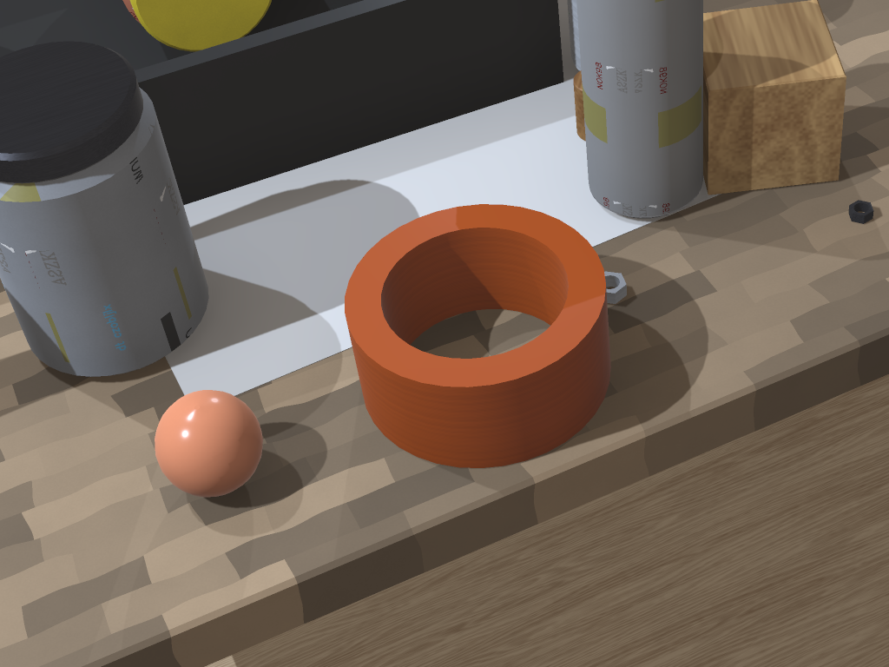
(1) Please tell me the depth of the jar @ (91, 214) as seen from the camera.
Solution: 63.6 centimeters.
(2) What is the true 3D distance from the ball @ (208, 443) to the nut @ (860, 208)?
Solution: 31.3 centimeters.
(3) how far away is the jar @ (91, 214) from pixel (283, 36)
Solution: 15.4 centimeters.
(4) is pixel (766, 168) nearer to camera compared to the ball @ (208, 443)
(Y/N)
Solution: N.
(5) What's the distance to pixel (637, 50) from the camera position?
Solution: 66.6 centimeters.
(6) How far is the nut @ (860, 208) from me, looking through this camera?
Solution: 72.3 centimeters.
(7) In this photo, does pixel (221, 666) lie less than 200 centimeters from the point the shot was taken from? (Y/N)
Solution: Y.
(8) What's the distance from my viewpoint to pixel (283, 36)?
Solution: 74.2 centimeters.
